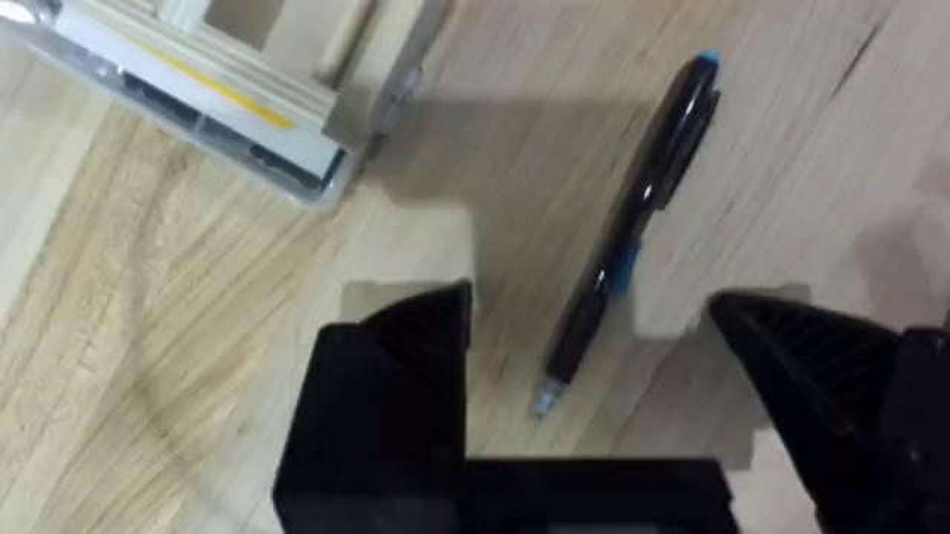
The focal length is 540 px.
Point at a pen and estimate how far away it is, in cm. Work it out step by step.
Location: (671, 141)
Edge pixels: (536, 410), (715, 52)
Span in the image = sqrt((715 - 536)**2 + (410 - 52)**2) = 400 px
Physical span ~ 14.7 cm
Distance = focal length * physical span / span in the image = 540 * 14.7 / 400 = 19.8 cm
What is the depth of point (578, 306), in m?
0.204
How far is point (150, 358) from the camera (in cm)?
20.4
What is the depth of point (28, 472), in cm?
20.6
